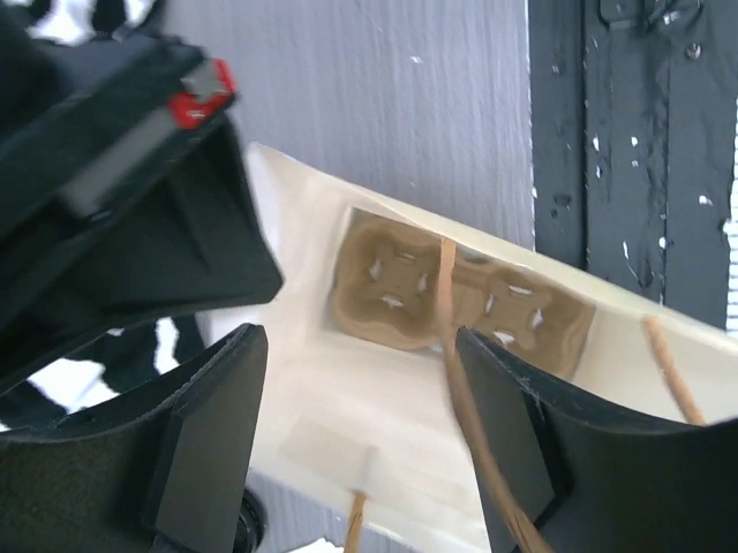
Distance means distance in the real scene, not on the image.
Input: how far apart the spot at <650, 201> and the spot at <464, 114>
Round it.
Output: about 17 cm
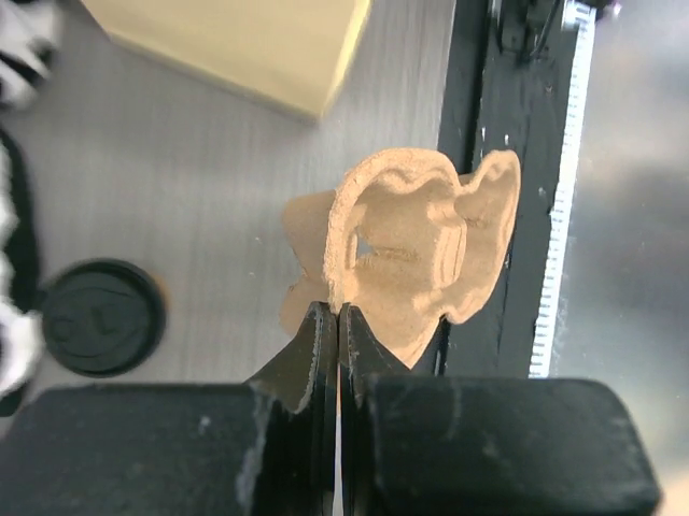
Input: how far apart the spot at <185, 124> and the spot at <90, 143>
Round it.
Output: about 9 cm
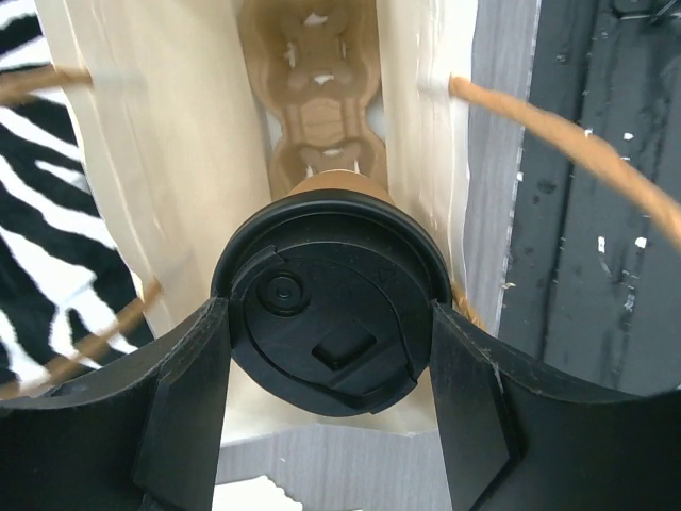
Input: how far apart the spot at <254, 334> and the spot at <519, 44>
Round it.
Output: about 35 cm
